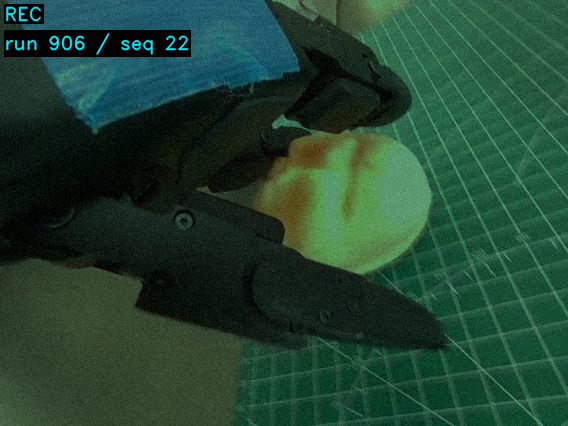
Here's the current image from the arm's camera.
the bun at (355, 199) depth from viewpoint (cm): 13.0
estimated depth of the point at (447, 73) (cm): 20.3
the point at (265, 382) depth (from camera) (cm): 14.8
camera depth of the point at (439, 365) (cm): 11.4
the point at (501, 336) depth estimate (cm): 11.0
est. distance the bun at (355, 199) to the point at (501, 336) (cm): 6.5
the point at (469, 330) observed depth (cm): 11.6
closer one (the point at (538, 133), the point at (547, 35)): point at (538, 133)
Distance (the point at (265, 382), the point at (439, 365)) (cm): 7.2
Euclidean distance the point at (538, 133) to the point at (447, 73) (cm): 7.6
